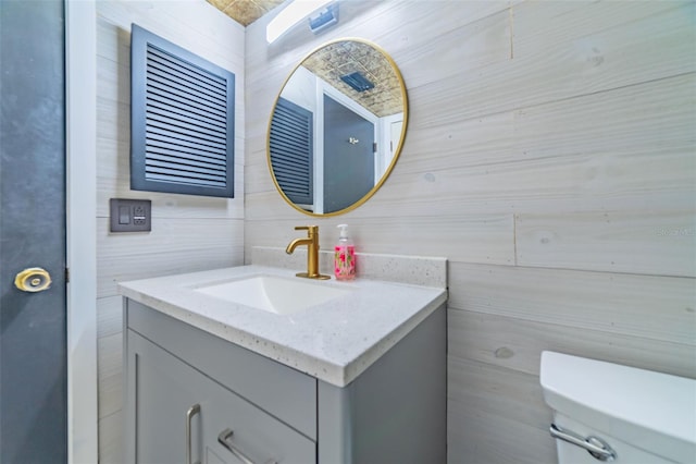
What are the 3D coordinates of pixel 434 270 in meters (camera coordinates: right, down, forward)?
(0.25, 0.11, 0.79)

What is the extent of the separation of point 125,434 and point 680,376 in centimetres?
139

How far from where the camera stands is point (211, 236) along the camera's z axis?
1.20 metres

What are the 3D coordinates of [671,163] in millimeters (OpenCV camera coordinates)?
(634, -133, 542)

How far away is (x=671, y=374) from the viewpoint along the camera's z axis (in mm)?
540

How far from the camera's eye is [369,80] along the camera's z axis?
3.04 ft

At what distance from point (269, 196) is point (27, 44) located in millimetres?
790

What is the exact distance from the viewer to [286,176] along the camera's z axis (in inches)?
45.8

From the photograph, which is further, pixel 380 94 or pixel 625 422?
pixel 380 94

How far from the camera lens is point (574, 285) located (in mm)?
625

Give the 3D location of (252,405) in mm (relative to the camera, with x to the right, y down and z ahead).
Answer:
(-168, 305, 487)

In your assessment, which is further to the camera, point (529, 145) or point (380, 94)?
point (380, 94)

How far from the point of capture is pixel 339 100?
1015 millimetres

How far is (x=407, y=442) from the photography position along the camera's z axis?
562mm

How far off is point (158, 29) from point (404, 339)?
136cm

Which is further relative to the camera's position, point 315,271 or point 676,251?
point 315,271

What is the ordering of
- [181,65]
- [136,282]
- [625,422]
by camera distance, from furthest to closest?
[181,65], [136,282], [625,422]

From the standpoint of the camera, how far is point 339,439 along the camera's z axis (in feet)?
1.24

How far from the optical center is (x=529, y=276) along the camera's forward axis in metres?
0.67

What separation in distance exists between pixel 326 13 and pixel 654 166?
1054mm

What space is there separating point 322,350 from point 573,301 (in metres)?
0.59

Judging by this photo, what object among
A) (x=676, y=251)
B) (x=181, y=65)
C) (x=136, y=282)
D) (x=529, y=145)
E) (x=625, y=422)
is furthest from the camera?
(x=181, y=65)

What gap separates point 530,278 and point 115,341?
50.4 inches
